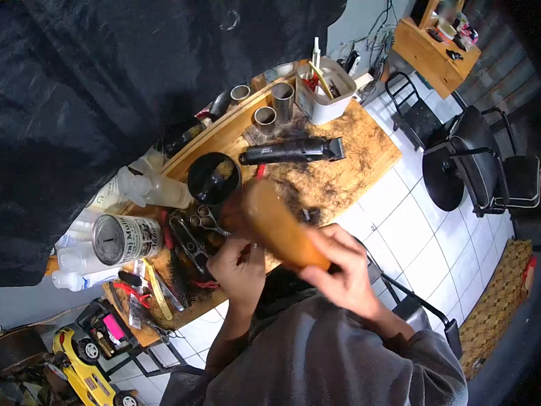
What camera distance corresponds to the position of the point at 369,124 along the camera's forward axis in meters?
0.398

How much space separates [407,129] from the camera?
3.940 feet

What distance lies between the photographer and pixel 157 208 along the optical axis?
40.1cm

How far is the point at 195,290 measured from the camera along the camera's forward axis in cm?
37.3

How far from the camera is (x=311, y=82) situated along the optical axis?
31.0cm

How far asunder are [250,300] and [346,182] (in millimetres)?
278

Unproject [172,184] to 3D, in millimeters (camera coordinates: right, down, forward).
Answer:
(-175, -34, 344)

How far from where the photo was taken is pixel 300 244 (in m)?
0.212

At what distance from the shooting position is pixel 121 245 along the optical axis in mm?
256

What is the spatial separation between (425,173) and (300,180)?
137.6 centimetres

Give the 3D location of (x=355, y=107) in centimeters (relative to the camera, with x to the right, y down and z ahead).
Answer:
(19.4, -21.3, 40.2)

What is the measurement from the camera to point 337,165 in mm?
392

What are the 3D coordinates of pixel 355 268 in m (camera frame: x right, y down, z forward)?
(0.098, 0.073, 0.214)

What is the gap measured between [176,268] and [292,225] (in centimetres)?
28.9

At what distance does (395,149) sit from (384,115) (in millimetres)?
1193

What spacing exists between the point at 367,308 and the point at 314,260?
4.38 inches

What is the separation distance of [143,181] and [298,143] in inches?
10.42

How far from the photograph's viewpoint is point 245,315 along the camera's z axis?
0.264 metres
